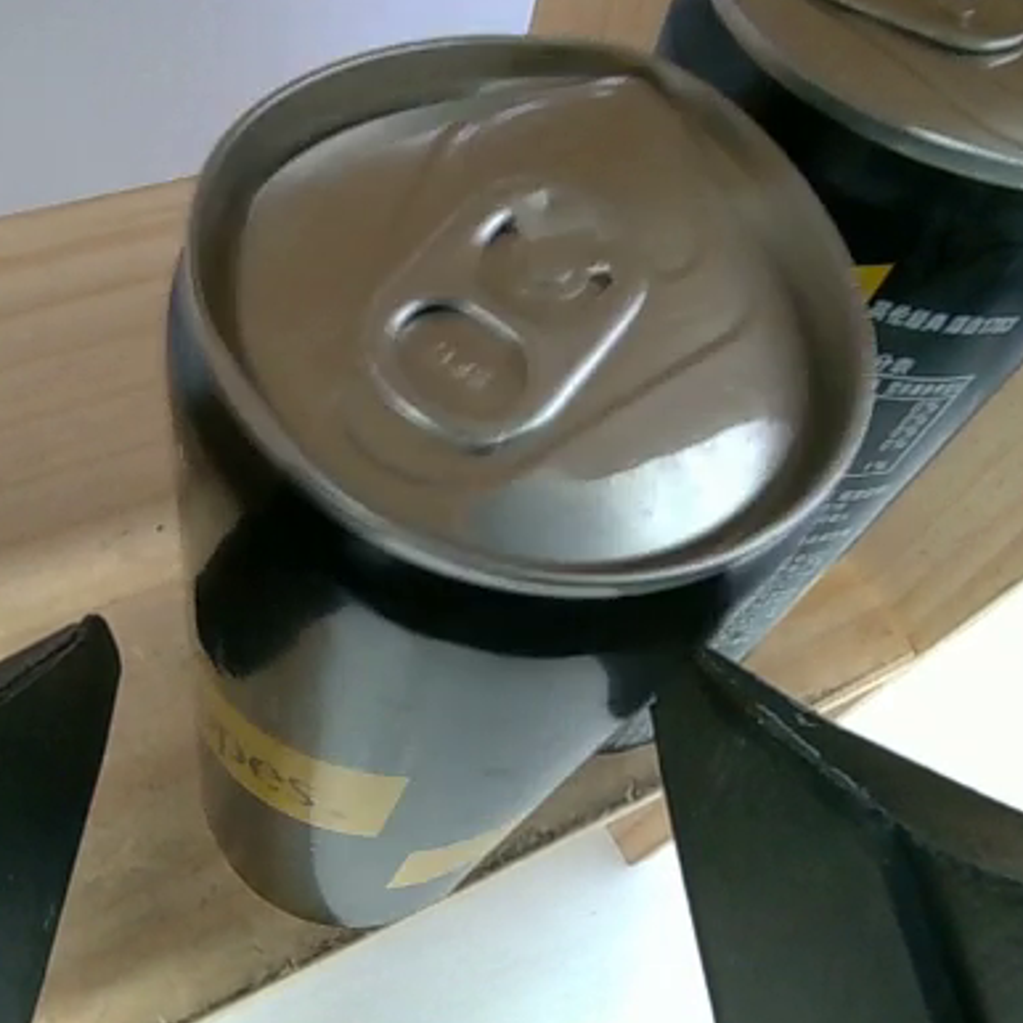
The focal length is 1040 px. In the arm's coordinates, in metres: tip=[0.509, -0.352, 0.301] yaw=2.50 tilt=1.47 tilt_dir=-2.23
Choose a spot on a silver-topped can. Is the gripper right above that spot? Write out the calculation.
Silver-topped can: at (518, 329)
Where the gripper would land: (381, 652)
Error right in the image ~ -0.001 m
Error up in the image ~ -0.014 m, after correcting for the viewing angle (in raw pixels, the point is above the landing spot)
Image right, in the arm's axes = (cos(yaw), sin(yaw)) = (cos(2.50), sin(2.50)) = (-0.801, 0.598)
Image up, in the arm's axes = (-sin(yaw), cos(yaw)) = (-0.598, -0.801)
Move = error right * image right + error up * image up = -0.001 * (-0.801, 0.598) + (-0.014) * (-0.598, -0.801) = (0.009, 0.011) m
New position = tip + move = (0.509, -0.352) + (0.009, 0.011) = (0.518, -0.341) m
Length of the move = sqrt(0.009**2 + 0.011**2) = 0.014 m
Lined up (within 0.02 m)? 0.014 < 0.02, so yes
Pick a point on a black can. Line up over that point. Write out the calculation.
Black can: at (989, 109)
Where the gripper would land: (381, 652)
Error right in the image ~ 0.046 m
Error up in the image ~ 0.019 m
Image right, in the arm's axes = (cos(yaw), sin(yaw)) = (cos(2.50), sin(2.50)) = (-0.801, 0.598)
Image up, in the arm's axes = (-sin(yaw), cos(yaw)) = (-0.598, -0.801)
Move = error right * image right + error up * image up = 0.046 * (-0.801, 0.598) + 0.019 * (-0.598, -0.801) = (-0.048, 0.012) m
New position = tip + move = (0.509, -0.352) + (-0.048, 0.012) = (0.461, -0.340) m
Length of the move = sqrt((-0.048)**2 + 0.012**2) = 0.049 m
Lined up to begin with (within 0.02 m)? 0.049 >= 0.02, so no
